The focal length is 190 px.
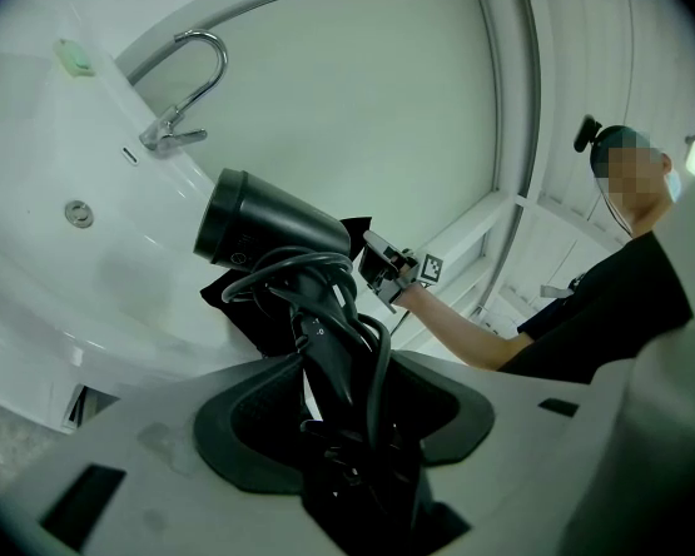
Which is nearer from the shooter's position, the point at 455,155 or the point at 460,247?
the point at 455,155

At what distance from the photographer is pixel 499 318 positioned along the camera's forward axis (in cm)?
320.2

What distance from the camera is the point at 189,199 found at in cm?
33.5

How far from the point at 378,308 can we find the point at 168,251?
118.9 cm

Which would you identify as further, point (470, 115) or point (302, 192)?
point (470, 115)

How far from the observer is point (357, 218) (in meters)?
0.376

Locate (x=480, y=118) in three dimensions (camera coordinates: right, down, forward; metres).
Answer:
(0.893, -1.020, 0.846)

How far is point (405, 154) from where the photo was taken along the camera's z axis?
815 millimetres

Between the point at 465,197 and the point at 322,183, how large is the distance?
121.2 centimetres

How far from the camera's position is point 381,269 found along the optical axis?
404 millimetres

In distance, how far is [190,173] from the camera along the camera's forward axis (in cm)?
35.0

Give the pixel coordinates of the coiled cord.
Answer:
(363, 321)

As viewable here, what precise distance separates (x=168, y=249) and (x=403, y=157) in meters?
1.014

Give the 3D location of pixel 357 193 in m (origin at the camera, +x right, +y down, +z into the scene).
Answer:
(0.050, -0.401, 0.842)

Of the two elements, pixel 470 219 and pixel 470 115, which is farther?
pixel 470 219

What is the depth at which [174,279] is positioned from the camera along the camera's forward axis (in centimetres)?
32.5

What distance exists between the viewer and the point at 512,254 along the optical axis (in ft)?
6.080

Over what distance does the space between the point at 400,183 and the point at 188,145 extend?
94.5 cm
